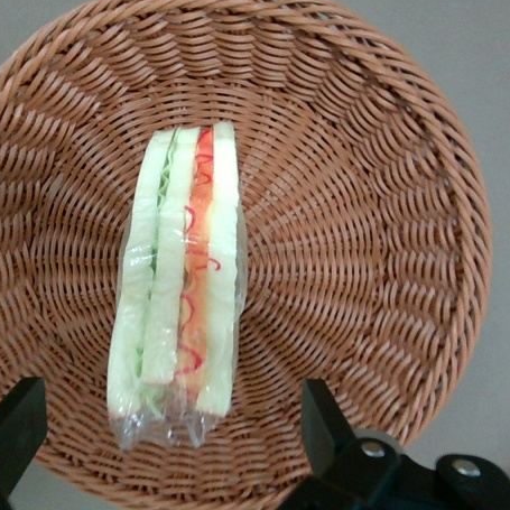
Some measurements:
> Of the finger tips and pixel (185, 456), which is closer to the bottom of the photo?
Pixel (185, 456)
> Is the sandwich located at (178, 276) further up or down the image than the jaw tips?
Up
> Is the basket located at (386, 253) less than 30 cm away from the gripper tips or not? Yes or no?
Yes
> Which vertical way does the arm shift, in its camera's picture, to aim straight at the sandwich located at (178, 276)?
Up
